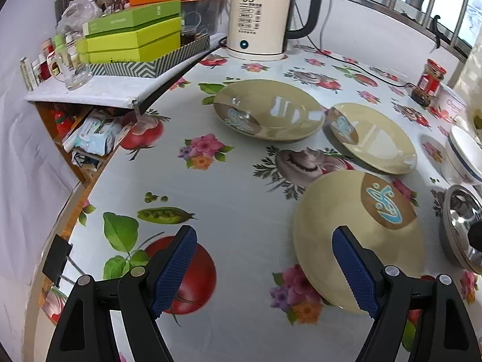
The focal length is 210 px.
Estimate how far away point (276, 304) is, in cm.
13.6
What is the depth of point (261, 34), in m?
0.37
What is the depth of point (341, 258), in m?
0.10
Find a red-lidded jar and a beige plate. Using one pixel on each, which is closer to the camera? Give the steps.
Red-lidded jar: pixel (424, 92), depth ~ 40.9 cm
Beige plate: pixel (263, 109), depth ~ 27.9 cm
Depths: 27.9 < 40.9
Closer to the camera: beige plate
